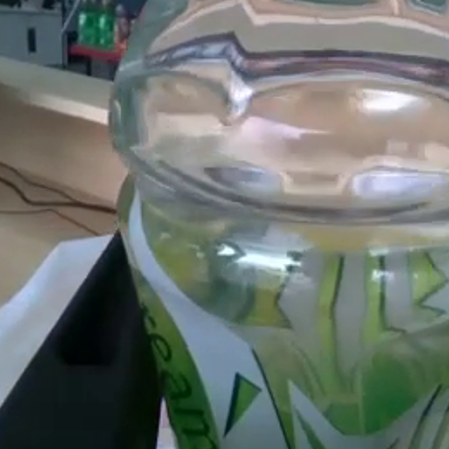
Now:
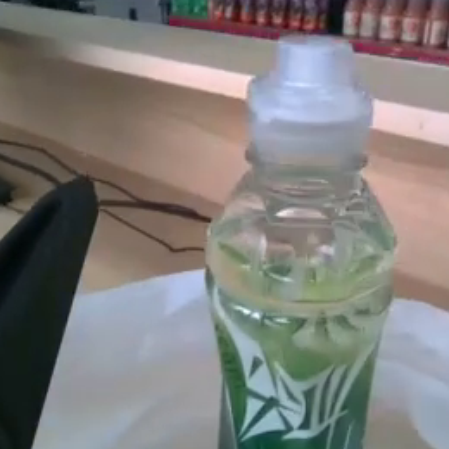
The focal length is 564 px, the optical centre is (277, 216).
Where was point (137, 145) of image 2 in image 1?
[68, 164]
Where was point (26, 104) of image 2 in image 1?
out of view
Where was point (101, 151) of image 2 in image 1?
[37, 167]
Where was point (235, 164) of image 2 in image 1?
hidden
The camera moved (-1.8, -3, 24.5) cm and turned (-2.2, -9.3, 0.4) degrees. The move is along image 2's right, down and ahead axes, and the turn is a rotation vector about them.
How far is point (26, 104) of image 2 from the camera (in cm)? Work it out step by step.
Same point in image 1: out of view, so can't triangulate
Depth by eye ≈ 73.2 cm
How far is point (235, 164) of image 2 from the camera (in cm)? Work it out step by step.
Same point in image 1: hidden, so can't triangulate
Depth by eye ≈ 53.6 cm
